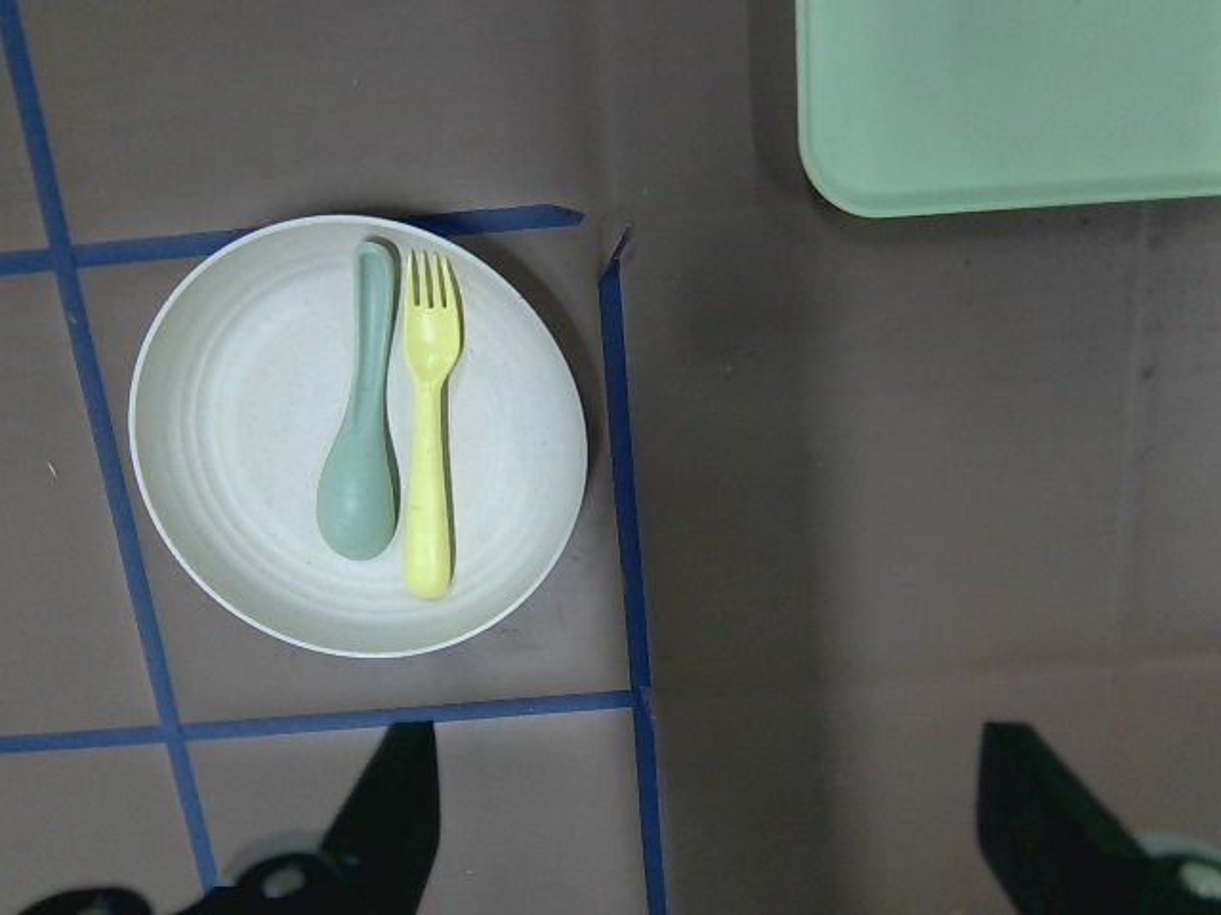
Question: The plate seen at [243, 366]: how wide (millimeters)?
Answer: 204 mm

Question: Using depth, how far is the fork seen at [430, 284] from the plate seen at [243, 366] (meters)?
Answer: 0.099 m

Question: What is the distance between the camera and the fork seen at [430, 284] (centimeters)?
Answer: 39.3 cm

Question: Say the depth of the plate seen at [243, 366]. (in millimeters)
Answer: 412 mm

